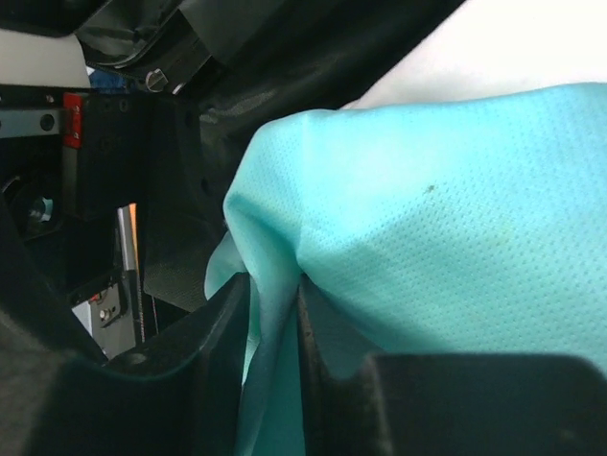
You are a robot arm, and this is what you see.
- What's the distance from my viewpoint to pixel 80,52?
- Depth: 15.4 centimeters.
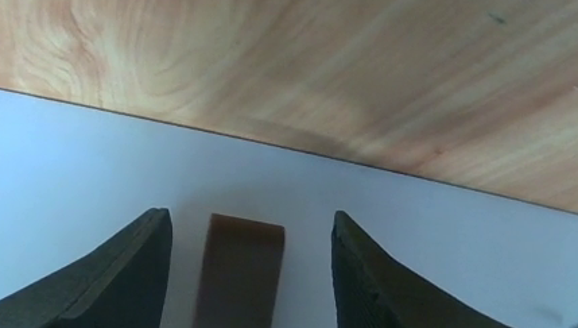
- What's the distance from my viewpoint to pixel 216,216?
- Depth: 15.4 centimeters.
